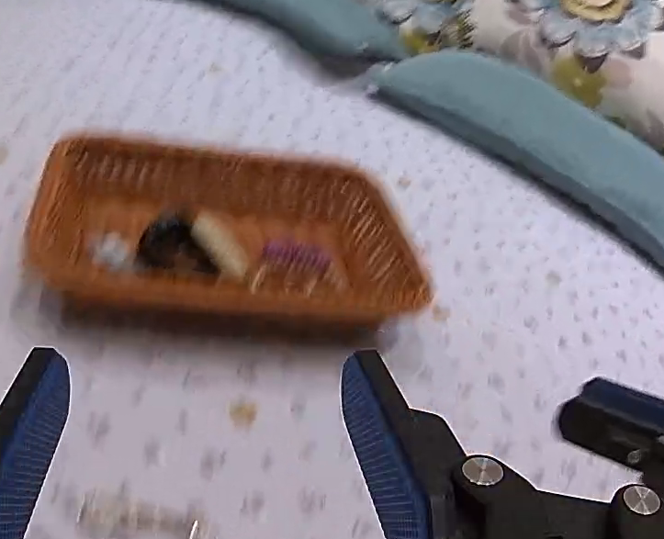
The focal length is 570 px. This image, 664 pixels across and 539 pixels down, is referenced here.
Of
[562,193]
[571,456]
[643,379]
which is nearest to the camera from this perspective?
[571,456]

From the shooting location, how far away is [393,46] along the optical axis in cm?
97.4

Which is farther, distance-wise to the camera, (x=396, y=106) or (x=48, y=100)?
(x=396, y=106)

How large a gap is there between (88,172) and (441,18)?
0.835m

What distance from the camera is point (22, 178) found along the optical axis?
45.3 cm

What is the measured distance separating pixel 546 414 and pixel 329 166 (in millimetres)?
295

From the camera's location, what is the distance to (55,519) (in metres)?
0.244

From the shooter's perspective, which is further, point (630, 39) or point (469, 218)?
point (630, 39)

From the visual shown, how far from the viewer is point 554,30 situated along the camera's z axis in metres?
0.919

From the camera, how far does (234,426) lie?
343 mm

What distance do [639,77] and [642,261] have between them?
0.341m

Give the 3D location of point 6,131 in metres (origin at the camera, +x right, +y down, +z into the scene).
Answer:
(-0.331, -0.139, 0.501)

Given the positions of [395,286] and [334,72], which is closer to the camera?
[395,286]

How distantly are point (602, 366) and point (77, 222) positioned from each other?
1.768 ft

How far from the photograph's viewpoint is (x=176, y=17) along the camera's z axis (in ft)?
3.024

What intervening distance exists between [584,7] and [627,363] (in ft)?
2.184

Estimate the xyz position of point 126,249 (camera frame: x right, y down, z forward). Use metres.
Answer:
(-0.155, -0.014, 0.409)

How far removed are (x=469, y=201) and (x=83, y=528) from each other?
0.608 m

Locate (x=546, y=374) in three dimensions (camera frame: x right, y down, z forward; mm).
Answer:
(200, 97, 490)

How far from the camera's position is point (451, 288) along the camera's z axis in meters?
0.552

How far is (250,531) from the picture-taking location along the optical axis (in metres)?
0.288

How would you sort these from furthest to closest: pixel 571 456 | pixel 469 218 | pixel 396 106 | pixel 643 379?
pixel 396 106
pixel 469 218
pixel 643 379
pixel 571 456

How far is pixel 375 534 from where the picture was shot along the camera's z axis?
0.313 meters
